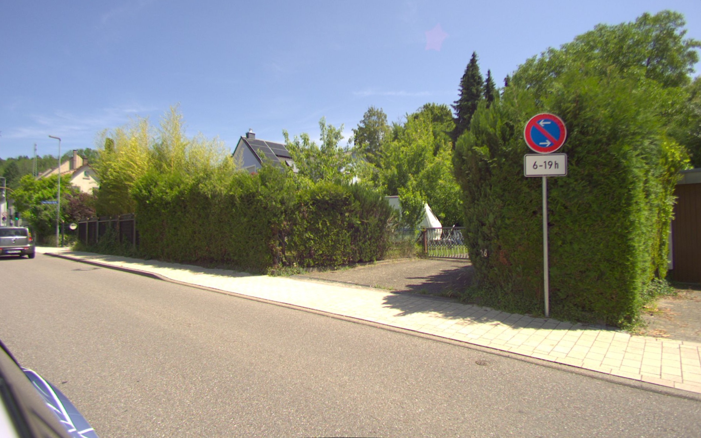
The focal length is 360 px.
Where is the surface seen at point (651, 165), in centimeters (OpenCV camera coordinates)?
(424, -71, 504)

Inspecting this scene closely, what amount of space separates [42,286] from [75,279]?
4.38 feet

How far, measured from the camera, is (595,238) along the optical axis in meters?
5.09

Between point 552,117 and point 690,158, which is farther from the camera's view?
point 690,158

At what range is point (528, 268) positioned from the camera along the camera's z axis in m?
5.69

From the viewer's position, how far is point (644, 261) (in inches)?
189

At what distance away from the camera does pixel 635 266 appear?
15.8 ft

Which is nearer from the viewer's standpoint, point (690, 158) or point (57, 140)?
point (690, 158)

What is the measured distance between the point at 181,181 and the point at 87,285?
5.52 meters

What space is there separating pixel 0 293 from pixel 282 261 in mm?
6417

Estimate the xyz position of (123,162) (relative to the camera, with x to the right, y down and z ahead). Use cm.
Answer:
(-1136, -273, 1872)

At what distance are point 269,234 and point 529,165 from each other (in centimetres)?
662

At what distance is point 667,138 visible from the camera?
17.5 ft

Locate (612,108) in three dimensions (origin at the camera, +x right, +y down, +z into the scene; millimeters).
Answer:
(3778, -1507, 5154)

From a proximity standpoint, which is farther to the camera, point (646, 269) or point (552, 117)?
point (552, 117)

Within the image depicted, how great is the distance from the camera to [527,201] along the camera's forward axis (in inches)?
225

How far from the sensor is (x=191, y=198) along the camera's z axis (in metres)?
12.7

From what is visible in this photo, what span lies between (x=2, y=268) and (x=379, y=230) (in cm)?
1512

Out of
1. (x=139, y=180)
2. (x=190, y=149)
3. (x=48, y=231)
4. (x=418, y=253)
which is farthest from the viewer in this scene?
(x=48, y=231)

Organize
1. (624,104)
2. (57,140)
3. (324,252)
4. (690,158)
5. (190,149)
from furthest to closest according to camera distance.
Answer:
1. (57,140)
2. (190,149)
3. (324,252)
4. (690,158)
5. (624,104)

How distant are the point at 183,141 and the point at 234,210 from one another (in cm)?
893

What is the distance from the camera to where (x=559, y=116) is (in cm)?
543

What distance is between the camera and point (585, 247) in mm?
5169
